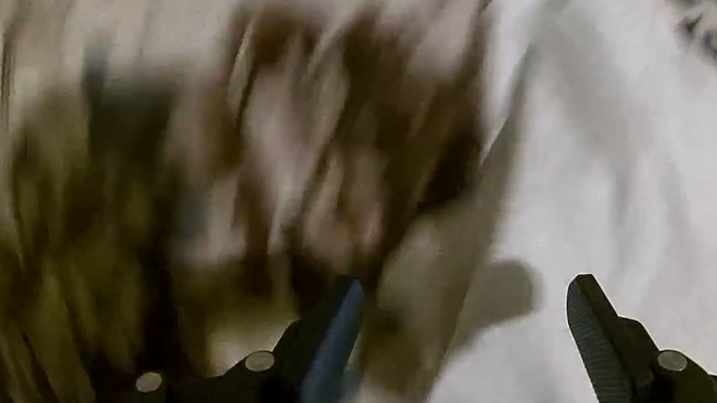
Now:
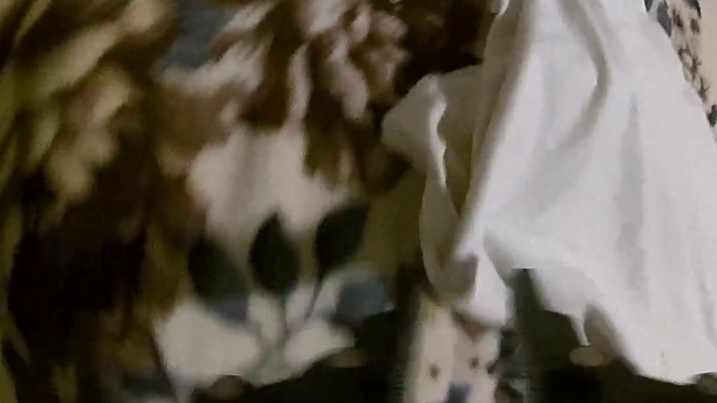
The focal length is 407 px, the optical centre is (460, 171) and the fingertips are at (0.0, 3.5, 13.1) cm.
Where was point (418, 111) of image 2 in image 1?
[409, 270]
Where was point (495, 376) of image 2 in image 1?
out of view
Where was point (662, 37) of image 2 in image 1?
[708, 78]
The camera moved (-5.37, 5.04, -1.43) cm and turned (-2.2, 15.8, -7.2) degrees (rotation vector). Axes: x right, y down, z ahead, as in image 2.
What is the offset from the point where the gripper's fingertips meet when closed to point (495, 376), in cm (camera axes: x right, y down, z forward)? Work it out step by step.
Match in image 1: out of view, so can't triangulate
Depth ≈ 19.2 cm
Right of the camera ≈ 1.9 cm
Down from the camera ≈ 10.7 cm
From the fingertips = (right, down, depth) - fingertips = (1.9, 10.7, 19.2) - (0.0, 3.5, 13.1) = (1.9, 7.2, 6.1) cm
Would closing now pinch that exact spot? no
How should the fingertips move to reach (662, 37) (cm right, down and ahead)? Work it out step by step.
Match in image 1: (708, 78)
Lens distortion: noticeable, but triangulation still works here
With the camera's turn undone = (708, 78) rotated by (2.2, -15.8, 7.2) degrees = (584, 95)
Disparity in x = 584 - 662 = -78 px
Pixels from centre = 584 - 460 = 124 px
Depth = (focal length * move right - pixels from centre * move ahead) / disparity = (407 * (-5.37) - 124 * (-1.43)) / (-78) = (-2185.59 - (-177.32)) / (-78) = -2008.27 / (-78) = 25.7 cm
Right of the camera ≈ 14.7 cm
Down from the camera ≈ -9.8 cm
From the fingertips = (right, down, depth) - fingertips = (14.7, -9.8, 25.7) - (0.0, 3.5, 13.1) = (14.7, -13.3, 12.6) cm
Would closing now pinch that exact spot? no
